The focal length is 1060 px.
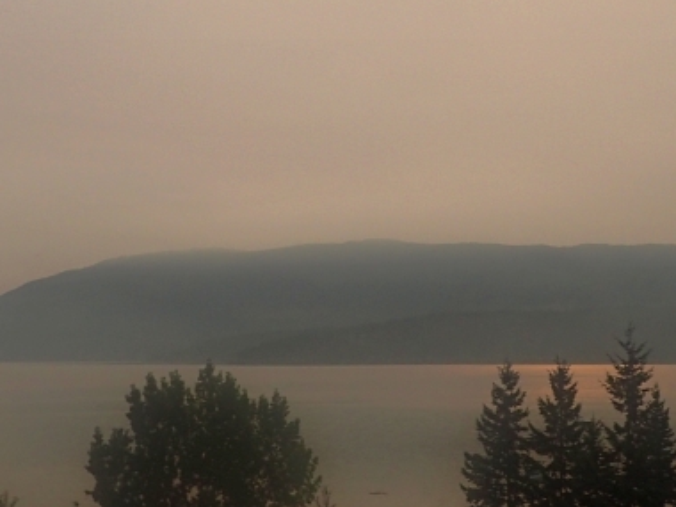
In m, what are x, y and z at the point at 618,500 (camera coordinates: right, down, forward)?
(5.54, 4.88, 20.80)

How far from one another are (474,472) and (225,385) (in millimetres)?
12786

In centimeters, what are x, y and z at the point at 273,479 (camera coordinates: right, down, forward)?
(-300, 1055, 4989)

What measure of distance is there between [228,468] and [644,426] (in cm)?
1970

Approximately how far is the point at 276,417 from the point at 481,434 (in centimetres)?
1100

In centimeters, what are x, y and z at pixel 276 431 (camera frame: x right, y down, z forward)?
(-291, 855, 5132)

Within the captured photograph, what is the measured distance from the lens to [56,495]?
70668 millimetres

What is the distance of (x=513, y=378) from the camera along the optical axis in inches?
2198

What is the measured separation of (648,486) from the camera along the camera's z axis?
70.3 ft

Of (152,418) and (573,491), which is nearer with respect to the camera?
(573,491)

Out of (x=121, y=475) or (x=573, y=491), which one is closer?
(x=573, y=491)

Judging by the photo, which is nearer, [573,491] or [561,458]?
[573,491]

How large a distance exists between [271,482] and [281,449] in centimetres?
188

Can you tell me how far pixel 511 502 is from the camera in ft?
161

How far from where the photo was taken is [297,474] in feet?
167

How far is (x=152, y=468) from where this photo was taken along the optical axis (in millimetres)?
49607

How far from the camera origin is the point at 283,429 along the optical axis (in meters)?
51.7

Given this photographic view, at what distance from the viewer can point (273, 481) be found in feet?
164

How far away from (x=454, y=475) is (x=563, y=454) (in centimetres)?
3370

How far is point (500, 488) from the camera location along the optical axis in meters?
49.9

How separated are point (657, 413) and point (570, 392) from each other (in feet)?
21.8
